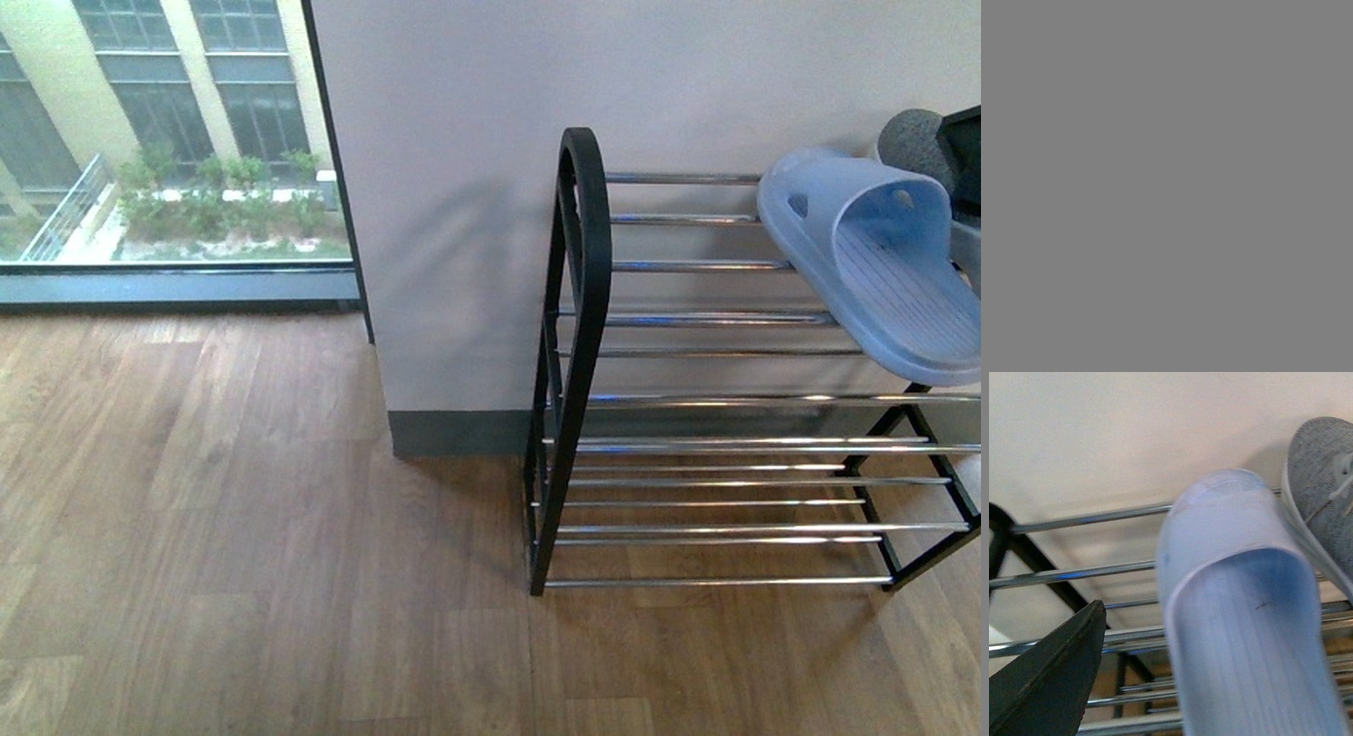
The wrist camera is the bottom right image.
how far do the fingers have to go forward to get to the pale blue ribbed rubber slipper seen at (1238, 619)
(Unit: centimetres)
=> about 8.8 cm
is it lined up with the pale blue ribbed rubber slipper seen at (1238, 619) within 4 cm or not
=> no
